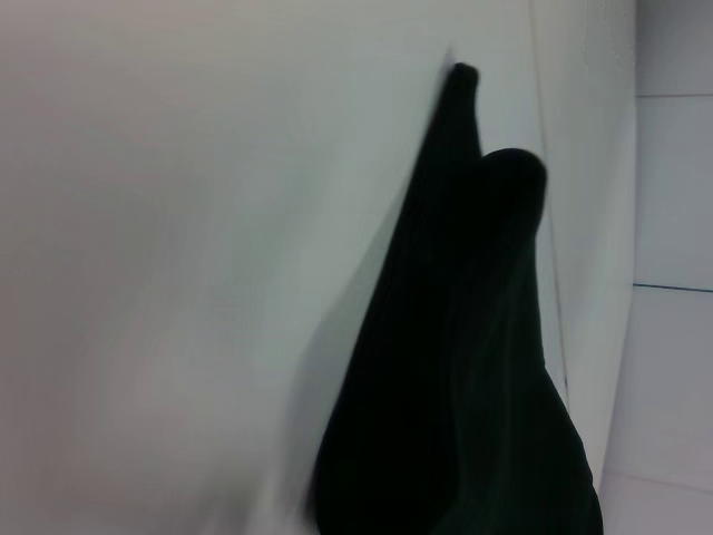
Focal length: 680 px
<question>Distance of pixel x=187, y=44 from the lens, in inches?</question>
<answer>About 5.7 inches.</answer>
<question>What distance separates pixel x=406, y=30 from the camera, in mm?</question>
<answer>About 249 millimetres from the camera.</answer>
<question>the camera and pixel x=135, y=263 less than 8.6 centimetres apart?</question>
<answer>No.</answer>
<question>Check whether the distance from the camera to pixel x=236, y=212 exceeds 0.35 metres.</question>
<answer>No.</answer>
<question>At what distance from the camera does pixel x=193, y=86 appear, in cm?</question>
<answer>Roughly 14.7 centimetres.</answer>
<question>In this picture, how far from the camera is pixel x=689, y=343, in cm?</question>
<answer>Roughly 116.9 centimetres from the viewpoint.</answer>
